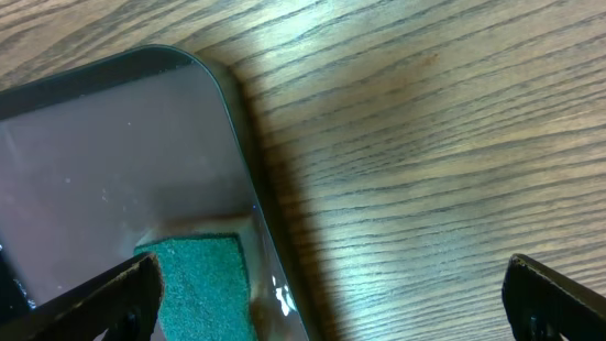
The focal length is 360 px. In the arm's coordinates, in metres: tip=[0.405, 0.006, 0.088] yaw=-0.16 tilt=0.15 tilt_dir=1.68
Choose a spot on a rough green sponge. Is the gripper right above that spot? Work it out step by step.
Rough green sponge: pixel (204, 314)
Spot straight below the gripper: (339, 158)
Error right in the picture ≈ -0.065 m
Error up in the picture ≈ -0.069 m
Picture right, in the arm's axes = (cos(yaw), sin(yaw)) = (cos(-0.16), sin(-0.16)) = (0.987, -0.159)
Picture up, in the arm's axes = (-sin(yaw), cos(yaw)) = (0.159, 0.987)
Move = error right × picture right + error up × picture up = -0.065 × (0.987, -0.159) + (-0.069) × (0.159, 0.987) = (-0.075, -0.058) m
Target = tip + move = (0.405, 0.006) + (-0.075, -0.058) = (0.330, -0.052) m
Distance to move = √((-0.075)² + (-0.058)²) = 0.095 m
Lined up (within 0.02 m)? 0.095 ≥ 0.02, so no
